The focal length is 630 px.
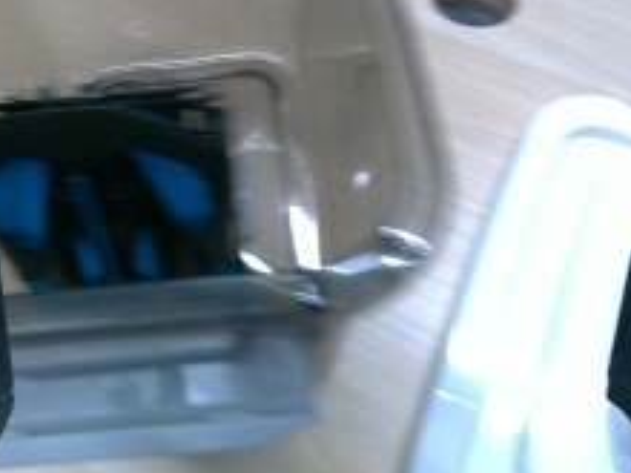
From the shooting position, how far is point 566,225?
0.296 m

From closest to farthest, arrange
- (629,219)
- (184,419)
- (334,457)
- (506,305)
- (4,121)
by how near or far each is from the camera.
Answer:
(4,121) < (184,419) < (334,457) < (506,305) < (629,219)

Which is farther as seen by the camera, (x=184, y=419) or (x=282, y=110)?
(x=282, y=110)

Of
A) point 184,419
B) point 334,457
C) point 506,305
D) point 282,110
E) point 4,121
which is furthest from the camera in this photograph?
point 282,110

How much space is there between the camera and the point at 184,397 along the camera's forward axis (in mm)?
143

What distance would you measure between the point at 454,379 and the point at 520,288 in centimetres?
5.3

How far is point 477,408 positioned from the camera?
25.1 cm

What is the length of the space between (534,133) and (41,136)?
255mm

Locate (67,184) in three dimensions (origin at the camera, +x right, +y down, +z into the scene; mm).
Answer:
(-55, -11, 134)

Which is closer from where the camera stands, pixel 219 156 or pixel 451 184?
pixel 219 156

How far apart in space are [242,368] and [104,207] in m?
0.049

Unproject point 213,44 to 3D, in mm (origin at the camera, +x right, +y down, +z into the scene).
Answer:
(-58, -109, 349)

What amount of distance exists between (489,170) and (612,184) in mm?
56

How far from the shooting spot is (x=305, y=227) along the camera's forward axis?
0.293 m

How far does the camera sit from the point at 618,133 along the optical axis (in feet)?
1.041

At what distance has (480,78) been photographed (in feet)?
1.128

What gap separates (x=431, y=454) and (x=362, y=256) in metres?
0.133

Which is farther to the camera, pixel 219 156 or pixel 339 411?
pixel 339 411

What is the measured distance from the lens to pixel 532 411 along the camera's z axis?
25.1 cm

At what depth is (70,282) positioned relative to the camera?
0.154 m

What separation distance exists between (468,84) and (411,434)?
19.0 cm

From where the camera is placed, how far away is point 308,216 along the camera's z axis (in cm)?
29.7

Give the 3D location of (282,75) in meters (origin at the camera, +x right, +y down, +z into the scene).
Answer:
(-0.019, -0.089, 0.344)
